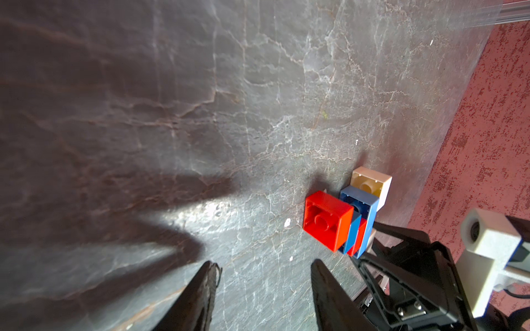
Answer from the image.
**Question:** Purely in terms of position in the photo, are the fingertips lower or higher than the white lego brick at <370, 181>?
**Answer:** Lower.

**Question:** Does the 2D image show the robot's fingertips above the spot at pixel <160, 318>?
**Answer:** Yes.

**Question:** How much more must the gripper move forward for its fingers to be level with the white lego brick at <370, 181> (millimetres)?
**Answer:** 100 millimeters.

